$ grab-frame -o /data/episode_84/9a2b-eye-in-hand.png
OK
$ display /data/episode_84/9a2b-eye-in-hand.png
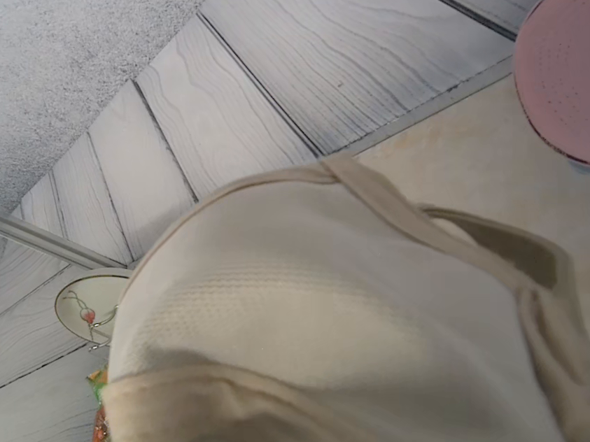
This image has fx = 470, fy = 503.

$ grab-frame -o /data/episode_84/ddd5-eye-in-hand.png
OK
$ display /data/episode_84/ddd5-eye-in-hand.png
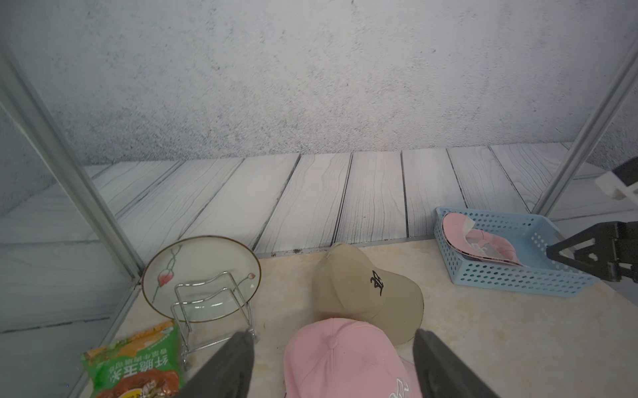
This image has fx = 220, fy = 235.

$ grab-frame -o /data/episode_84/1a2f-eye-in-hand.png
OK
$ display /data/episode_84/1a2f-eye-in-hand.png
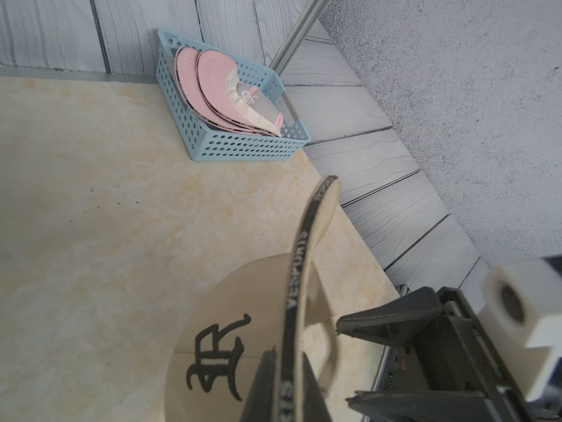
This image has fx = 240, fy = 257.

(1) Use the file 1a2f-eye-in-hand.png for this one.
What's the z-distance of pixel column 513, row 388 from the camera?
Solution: Maybe 139 mm.
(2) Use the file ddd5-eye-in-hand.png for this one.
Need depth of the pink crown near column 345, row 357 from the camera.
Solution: About 299 mm.
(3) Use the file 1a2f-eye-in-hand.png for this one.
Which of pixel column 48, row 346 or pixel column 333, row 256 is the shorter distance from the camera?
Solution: That's pixel column 48, row 346.
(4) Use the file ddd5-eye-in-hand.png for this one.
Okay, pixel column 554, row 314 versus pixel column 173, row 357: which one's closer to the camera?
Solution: Pixel column 173, row 357 is closer.
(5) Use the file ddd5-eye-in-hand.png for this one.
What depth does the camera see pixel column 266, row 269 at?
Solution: The camera is 536 mm from pixel column 266, row 269.
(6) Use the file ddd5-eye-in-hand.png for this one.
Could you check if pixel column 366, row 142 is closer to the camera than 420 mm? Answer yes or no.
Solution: no
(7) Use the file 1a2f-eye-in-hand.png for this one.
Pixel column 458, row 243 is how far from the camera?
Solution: Somewhere near 624 mm.
